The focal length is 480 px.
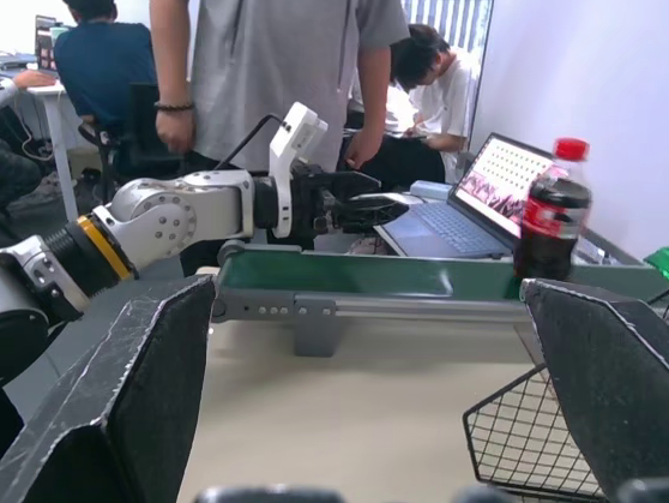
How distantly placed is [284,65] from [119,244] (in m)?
0.69

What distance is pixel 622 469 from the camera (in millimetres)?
72

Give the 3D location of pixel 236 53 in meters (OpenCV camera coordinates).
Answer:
(-0.192, -0.389, 0.922)

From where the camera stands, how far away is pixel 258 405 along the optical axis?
0.42 metres

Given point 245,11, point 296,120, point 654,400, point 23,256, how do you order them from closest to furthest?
point 654,400
point 23,256
point 296,120
point 245,11

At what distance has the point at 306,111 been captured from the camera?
0.42 m

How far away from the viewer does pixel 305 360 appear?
0.48 m

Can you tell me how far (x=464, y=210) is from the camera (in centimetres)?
123.0

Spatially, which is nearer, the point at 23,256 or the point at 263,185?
the point at 23,256

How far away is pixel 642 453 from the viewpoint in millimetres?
68

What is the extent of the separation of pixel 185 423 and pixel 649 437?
0.07 meters

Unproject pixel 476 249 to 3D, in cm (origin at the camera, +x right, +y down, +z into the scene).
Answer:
(31.2, -0.5, 104.2)

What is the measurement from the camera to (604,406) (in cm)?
7.6

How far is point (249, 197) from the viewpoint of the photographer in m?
0.42

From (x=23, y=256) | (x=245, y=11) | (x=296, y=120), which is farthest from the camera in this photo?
(x=245, y=11)

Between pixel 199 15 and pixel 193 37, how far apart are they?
0.162ft

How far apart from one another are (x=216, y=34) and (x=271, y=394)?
2.490 ft

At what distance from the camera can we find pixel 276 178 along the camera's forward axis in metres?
0.45

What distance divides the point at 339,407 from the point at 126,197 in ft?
0.83

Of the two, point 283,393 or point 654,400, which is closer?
point 654,400

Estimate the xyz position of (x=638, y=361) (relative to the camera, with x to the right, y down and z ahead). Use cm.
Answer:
(4.4, 1.6, 6.9)

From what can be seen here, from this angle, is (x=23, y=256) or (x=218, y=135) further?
(x=218, y=135)

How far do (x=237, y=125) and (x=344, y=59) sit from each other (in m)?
0.26
